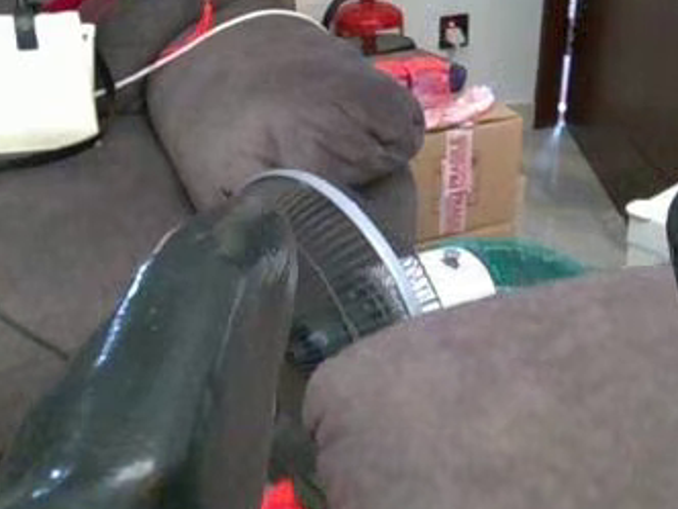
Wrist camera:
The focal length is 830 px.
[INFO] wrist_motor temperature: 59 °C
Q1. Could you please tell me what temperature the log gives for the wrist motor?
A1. The log gives a wrist motor temperature of 59 °C.

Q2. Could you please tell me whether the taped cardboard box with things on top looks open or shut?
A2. It looks shut.

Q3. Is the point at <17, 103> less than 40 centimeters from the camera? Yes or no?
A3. No.

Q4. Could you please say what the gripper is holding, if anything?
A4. The gripper doesn't appear to be holding anything, though its dark, shiny finger is in front of a round grille.

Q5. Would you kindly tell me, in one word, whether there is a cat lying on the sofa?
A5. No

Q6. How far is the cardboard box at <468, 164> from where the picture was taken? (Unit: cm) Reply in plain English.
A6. Along the camera's viewing axis, the cardboard box at <468, 164> is 118.7 centimeters out.

